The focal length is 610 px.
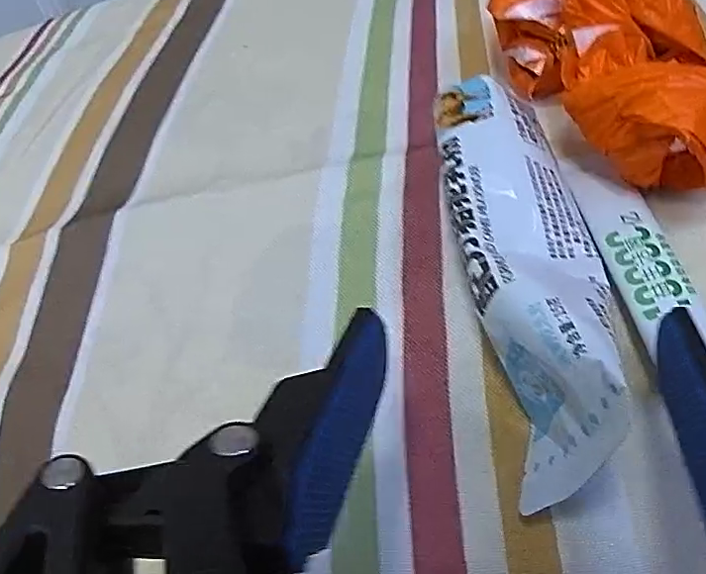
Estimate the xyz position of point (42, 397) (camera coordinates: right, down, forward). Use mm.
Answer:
(-110, 42, 191)

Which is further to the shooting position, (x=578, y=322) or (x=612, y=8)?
(x=612, y=8)

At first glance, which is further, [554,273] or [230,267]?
[230,267]

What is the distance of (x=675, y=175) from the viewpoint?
152mm

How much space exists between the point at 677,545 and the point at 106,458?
6.07 inches

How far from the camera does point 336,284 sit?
18.4 cm

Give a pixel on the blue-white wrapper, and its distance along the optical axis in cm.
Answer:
(532, 313), 12.6 cm

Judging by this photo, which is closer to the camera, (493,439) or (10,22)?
(493,439)

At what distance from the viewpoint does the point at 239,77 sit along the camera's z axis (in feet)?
0.887

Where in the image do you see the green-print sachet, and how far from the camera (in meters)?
(645,264), 0.145 meters

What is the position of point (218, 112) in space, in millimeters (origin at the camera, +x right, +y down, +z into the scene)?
(-62, -73, 258)

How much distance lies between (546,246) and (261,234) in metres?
0.101

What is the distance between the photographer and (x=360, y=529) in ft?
0.460

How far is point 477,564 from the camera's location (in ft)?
0.417

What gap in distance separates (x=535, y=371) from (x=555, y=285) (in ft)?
0.064

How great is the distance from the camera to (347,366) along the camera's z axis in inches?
4.22

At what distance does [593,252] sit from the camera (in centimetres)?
14.3

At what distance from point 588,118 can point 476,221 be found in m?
0.048

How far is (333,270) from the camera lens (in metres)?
0.187
